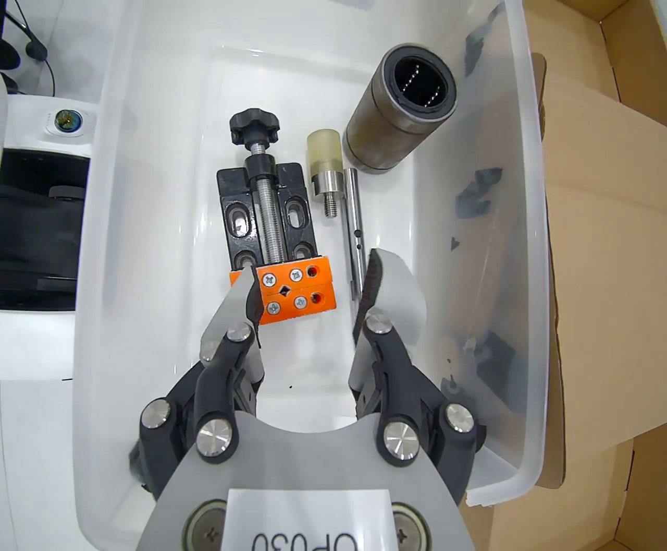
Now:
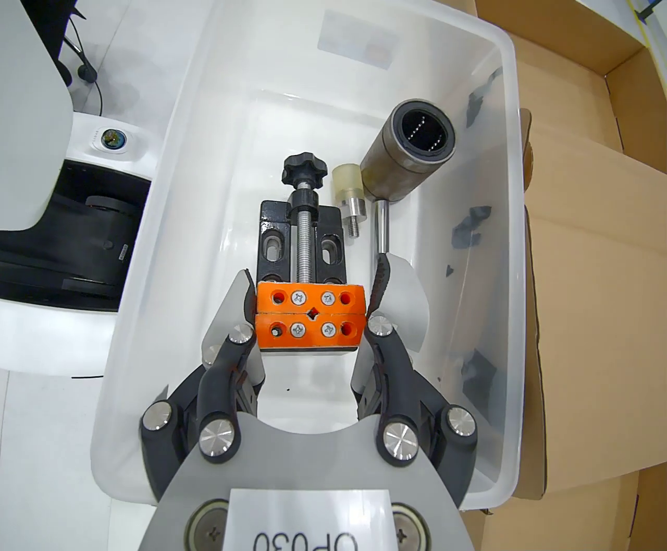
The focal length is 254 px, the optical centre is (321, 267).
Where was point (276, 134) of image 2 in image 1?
[245, 97]
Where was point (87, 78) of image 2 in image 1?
[37, 56]
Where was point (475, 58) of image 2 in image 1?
out of view
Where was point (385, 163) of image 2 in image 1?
[377, 124]
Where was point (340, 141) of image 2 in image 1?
[320, 101]
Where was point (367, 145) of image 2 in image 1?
[353, 104]
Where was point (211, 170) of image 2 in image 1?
[173, 146]
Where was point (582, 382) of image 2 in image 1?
[589, 349]
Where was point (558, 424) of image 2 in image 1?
[567, 394]
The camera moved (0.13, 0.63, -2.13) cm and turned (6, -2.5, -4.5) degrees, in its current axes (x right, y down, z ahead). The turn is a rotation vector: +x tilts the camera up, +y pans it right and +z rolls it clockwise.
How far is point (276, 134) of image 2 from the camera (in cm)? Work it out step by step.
Match in image 1: (245, 97)
Lens distortion: small
Without the rotation = (245, 97) rotated by (-6, 2.5, 4.5) degrees = (273, 130)
Disparity in y = 130 − 134 = -4 px, too small to triangulate
Depth by eye ≈ 22.7 cm
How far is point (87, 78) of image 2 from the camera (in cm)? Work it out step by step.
Match in image 1: (37, 56)
Lens distortion: too large to triangulate
Depth by eye ≈ 78.9 cm
